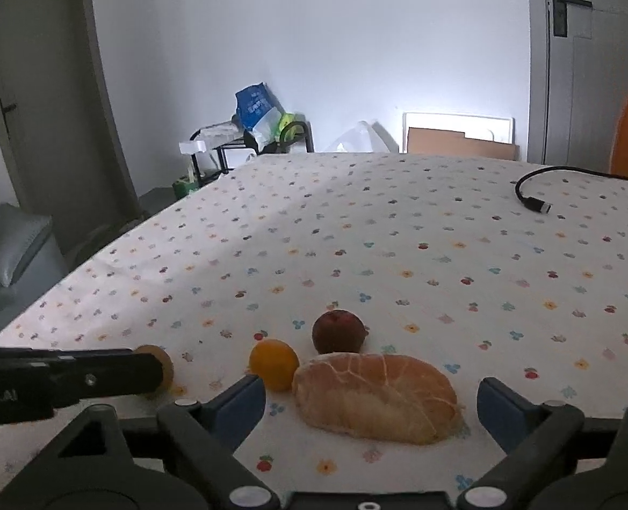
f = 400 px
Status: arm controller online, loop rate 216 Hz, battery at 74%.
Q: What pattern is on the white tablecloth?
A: Small colourful fruits and flowers
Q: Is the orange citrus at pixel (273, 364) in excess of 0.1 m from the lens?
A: Yes
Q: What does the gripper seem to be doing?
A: Reaching to grasp an item
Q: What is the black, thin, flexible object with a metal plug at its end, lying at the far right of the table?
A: Cable
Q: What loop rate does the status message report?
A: 216 Hz
